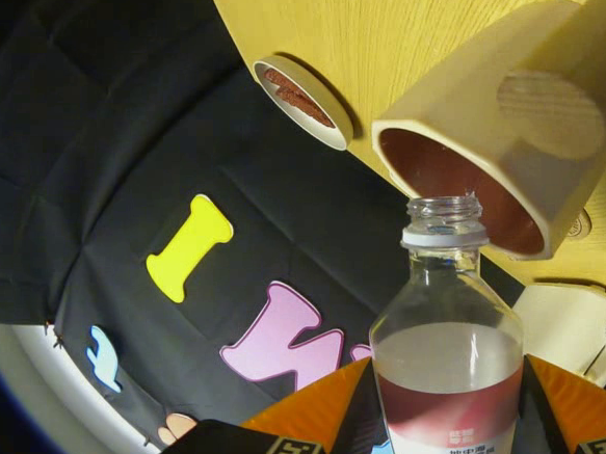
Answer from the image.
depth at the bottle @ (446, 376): 0.098m.
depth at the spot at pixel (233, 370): 0.789m.
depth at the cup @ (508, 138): 0.077m.
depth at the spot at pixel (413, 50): 0.242m.
